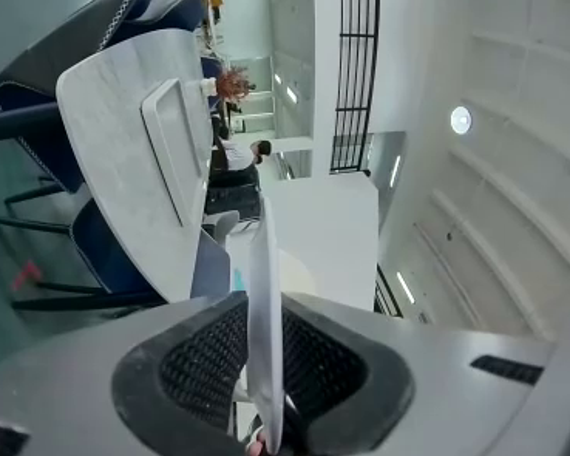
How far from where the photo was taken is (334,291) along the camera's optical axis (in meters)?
3.571

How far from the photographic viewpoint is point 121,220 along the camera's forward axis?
32.1 centimetres

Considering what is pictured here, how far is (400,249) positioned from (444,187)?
247.8cm

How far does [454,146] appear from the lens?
4.221 metres

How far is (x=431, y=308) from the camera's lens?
18.994ft

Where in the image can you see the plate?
[261,258]

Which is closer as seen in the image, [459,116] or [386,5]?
[386,5]

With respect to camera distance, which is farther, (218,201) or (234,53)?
(234,53)

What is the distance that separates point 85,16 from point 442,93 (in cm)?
565.7

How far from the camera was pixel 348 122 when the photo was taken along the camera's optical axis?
15.034ft

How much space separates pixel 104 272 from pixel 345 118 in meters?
4.921

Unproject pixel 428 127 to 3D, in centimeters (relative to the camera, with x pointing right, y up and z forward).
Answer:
(329.5, 209.0, 458.2)

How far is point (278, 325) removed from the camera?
100 mm

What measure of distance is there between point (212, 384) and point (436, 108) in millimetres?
5822

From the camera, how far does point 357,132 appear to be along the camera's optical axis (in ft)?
15.612

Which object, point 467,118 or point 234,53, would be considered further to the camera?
point 234,53

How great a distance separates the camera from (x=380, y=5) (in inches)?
113.29

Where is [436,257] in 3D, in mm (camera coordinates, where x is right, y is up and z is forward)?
(3764, -849, 5546)
